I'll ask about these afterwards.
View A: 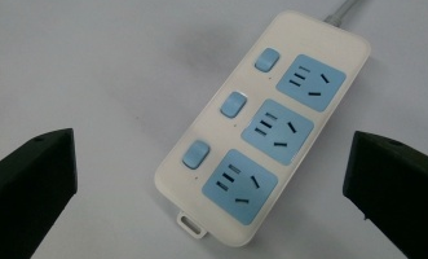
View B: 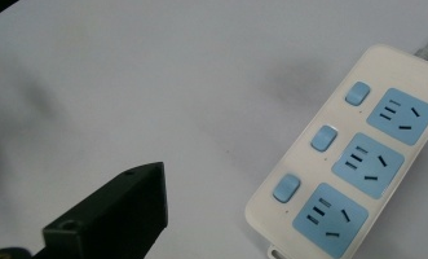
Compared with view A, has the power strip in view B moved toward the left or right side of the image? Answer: Right.
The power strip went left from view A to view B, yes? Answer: No.
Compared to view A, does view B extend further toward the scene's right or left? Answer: Left.
